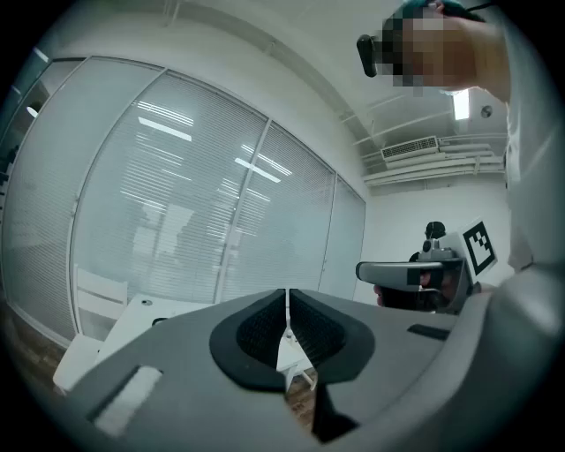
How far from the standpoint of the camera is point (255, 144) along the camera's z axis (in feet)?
3.31

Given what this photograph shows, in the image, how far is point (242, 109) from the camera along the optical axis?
92.1 cm

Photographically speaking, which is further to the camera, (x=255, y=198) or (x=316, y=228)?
(x=316, y=228)

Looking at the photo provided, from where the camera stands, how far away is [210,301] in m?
0.81

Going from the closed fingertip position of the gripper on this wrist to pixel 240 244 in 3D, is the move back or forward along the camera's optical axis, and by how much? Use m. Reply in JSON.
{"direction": "forward", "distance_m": 0.837}

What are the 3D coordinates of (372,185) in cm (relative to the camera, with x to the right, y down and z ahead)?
(164.3, -73.6, 215.6)

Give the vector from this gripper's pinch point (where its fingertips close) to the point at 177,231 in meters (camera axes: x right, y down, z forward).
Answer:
(-0.673, -0.013, 0.601)

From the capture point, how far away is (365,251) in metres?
2.03

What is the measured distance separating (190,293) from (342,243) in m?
1.71

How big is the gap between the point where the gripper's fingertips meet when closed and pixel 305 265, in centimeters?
126.7

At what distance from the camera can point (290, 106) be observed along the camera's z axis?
1.24 m

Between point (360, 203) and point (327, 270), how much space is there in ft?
4.21

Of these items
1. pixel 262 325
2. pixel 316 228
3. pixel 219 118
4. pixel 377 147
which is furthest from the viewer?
pixel 377 147

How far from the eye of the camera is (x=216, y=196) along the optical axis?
0.85 meters

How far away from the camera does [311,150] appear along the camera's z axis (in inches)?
54.33

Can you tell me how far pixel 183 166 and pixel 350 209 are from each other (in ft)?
6.47

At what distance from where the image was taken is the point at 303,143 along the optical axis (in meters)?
1.31

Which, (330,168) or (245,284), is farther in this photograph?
(330,168)

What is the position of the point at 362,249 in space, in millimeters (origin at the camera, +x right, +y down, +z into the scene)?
(1343, 410, 2060)

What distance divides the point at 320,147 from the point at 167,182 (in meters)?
1.62

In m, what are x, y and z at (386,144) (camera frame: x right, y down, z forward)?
(1.772, -1.403, 1.750)

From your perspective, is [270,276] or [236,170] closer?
[236,170]

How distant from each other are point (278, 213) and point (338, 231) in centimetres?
91.6

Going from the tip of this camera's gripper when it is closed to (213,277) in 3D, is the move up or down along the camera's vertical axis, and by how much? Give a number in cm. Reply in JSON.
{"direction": "down", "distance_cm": 31.2}

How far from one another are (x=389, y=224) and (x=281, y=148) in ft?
6.72

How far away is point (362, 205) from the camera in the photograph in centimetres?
206.4

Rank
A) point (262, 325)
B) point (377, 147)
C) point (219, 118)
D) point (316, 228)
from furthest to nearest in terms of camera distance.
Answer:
point (377, 147) → point (316, 228) → point (219, 118) → point (262, 325)
